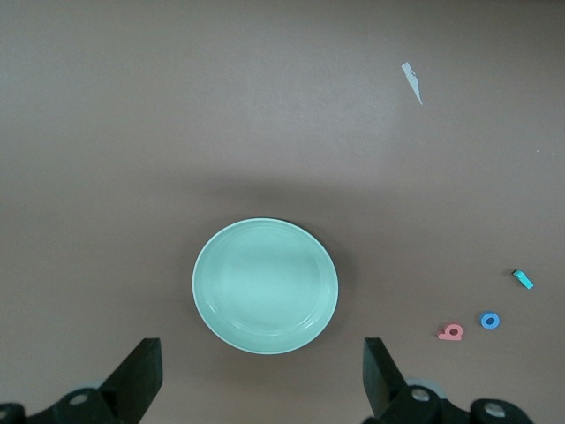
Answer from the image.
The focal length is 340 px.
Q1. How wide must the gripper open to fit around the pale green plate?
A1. 19.7 cm

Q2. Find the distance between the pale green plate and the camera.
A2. 48.3 cm

